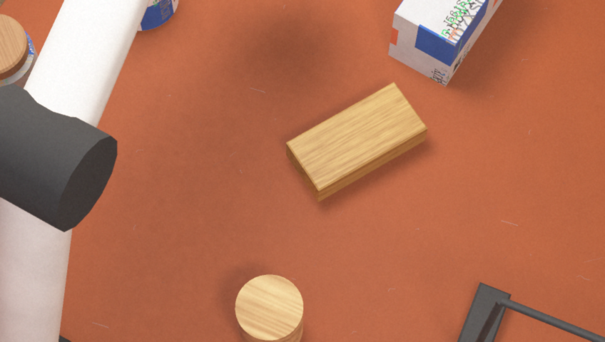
The block located at <356, 141> vs the spot at pixel <45, 55>, which is nearer the lens? Tell me briefly. -> The spot at pixel <45, 55> sits closer.
Roughly how far is the block located at <356, 141> from the cylinder located at <270, 311> in the actual scene in mm? Tell me briefly. -> Just about 192 mm.
Depth reading at the cylinder located at <270, 311> in mm? Tell me briefly. -> About 1047 mm from the camera.
Report the depth value at the spot at pixel <408, 41>. In mm, please. Tell me briefly. -> Looks like 1169 mm.
The spot at pixel <282, 332> further away than the spot at pixel <38, 129>? Return a boolean. -> true
Distance from camera: which is greater, the spot at pixel <262, 311> or the spot at pixel <0, 318>? Tell me briefly. -> Looks like the spot at pixel <262, 311>.
How far does the camera sit from the spot at pixel <463, 11> in mm? Tell me briefly. -> Close to 1140 mm.
